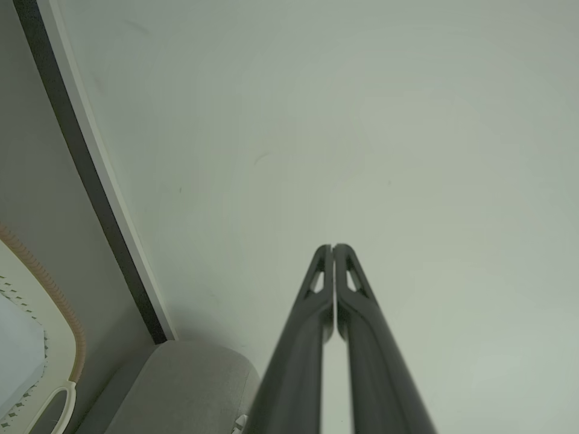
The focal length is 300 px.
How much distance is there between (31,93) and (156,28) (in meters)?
0.259

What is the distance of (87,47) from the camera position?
556 millimetres

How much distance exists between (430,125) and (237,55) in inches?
14.37

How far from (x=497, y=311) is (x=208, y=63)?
0.866 meters

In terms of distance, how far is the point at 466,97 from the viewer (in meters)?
0.493

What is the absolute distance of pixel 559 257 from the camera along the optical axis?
23.40 inches

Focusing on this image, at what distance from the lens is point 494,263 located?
2.066 ft

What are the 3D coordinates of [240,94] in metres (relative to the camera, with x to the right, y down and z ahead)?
(-0.086, -0.221, 0.553)

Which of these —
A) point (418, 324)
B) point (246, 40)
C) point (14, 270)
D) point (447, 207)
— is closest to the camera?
point (14, 270)

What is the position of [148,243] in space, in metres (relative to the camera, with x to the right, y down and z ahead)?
(-0.335, 0.064, 0.744)

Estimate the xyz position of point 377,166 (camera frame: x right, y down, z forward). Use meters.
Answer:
(0.176, -0.101, 0.573)

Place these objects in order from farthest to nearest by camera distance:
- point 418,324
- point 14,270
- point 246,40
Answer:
point 418,324, point 246,40, point 14,270

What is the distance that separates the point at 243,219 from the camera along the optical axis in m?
0.672

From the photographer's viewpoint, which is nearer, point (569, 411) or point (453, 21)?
point (453, 21)

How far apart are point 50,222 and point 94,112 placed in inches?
8.99

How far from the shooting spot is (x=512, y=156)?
0.520 m

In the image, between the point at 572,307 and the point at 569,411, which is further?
the point at 569,411

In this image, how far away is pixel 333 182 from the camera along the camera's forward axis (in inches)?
23.70

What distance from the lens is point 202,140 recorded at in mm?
604

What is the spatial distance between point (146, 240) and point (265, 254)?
285 mm

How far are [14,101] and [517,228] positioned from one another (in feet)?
3.246

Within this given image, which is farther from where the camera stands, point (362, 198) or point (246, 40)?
point (362, 198)

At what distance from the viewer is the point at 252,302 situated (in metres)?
0.787
